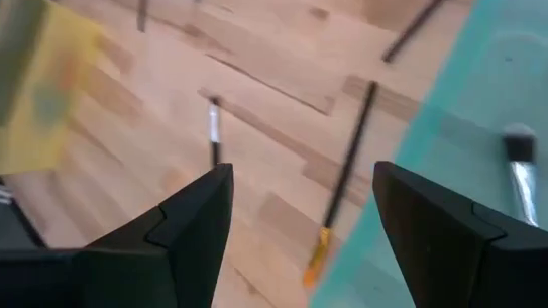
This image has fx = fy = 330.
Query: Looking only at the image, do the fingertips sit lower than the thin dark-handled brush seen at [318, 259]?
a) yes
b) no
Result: b
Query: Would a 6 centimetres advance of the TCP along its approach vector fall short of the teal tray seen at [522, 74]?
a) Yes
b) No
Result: a
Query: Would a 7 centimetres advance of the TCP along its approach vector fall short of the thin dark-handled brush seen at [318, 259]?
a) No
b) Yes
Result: b
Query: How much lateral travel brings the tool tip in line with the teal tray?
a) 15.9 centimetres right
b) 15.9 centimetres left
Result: a
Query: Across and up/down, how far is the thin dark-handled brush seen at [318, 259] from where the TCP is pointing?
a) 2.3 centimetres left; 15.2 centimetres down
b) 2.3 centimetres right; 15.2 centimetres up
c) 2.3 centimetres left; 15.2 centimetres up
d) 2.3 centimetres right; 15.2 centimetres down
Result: d
